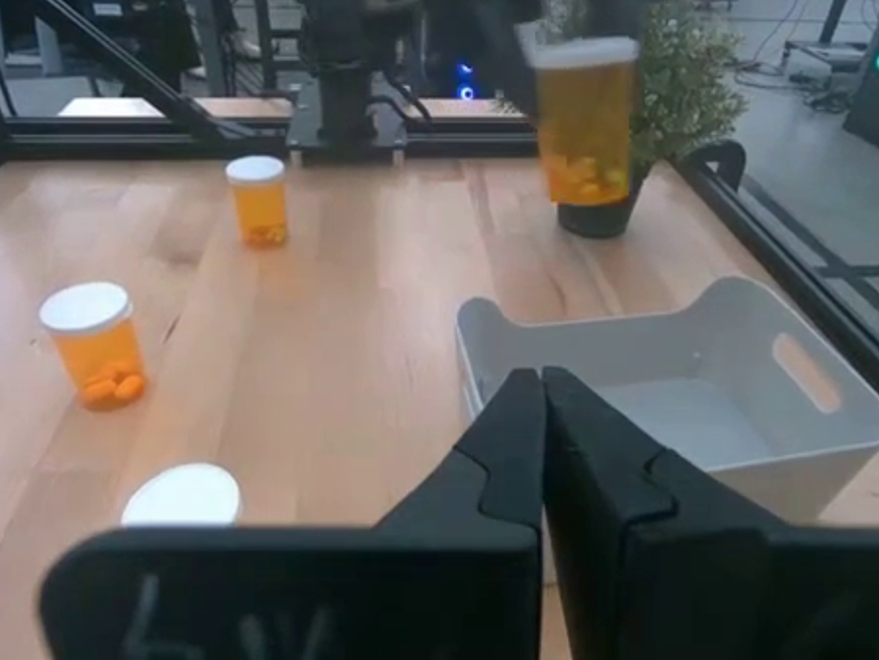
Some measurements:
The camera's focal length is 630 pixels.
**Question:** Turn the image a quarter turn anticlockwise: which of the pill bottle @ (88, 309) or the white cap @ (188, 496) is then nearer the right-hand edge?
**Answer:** The white cap.

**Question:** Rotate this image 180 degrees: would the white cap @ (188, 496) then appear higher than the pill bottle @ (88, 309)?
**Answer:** Yes.

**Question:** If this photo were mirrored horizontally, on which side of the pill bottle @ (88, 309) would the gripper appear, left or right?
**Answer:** Left.

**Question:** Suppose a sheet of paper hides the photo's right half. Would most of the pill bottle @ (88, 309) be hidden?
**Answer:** No.

